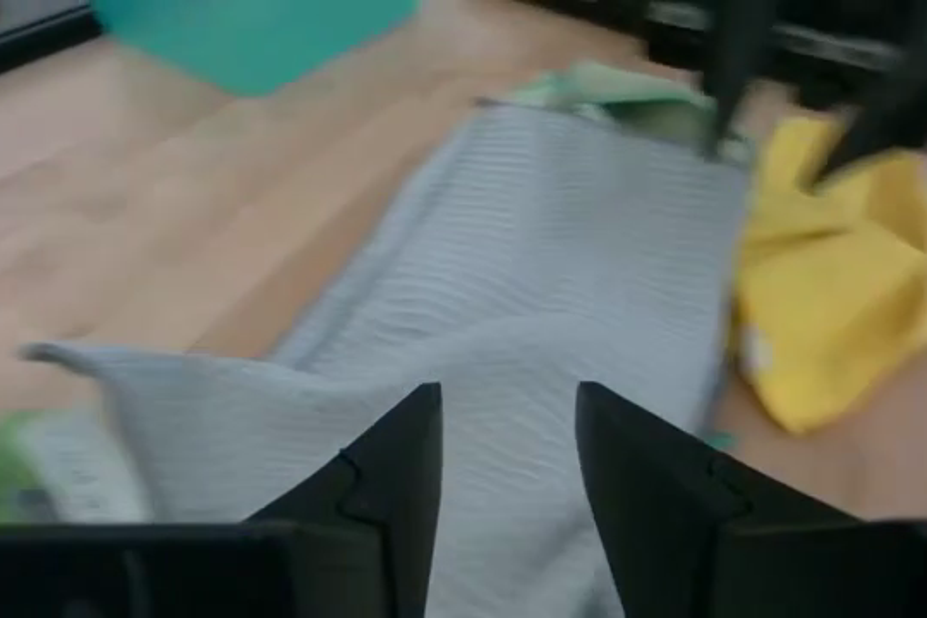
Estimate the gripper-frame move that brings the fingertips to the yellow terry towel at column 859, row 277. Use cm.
20.7 to the right, 2.8 down, 19.4 forward

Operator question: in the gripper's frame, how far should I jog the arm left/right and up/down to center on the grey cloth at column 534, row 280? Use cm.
2.6 to the right, 2.3 down

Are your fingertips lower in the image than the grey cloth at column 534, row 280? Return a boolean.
True

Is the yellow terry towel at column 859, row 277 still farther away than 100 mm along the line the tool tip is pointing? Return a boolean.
True

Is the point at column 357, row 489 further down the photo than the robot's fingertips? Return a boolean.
True

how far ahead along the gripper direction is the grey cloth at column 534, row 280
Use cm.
16.7

